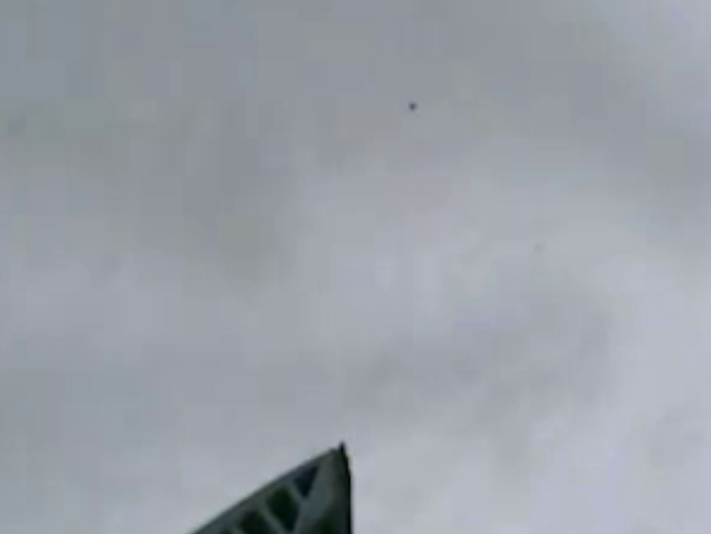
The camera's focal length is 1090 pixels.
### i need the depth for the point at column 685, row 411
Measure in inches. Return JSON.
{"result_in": 5.9}

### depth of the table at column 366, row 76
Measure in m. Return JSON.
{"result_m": 0.143}

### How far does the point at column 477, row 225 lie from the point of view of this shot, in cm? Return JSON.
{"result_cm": 14.6}

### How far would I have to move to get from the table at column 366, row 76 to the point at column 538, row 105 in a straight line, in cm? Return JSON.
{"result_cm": 2.3}

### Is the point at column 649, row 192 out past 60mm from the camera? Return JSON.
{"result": true}

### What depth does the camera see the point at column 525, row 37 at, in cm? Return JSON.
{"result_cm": 14.4}

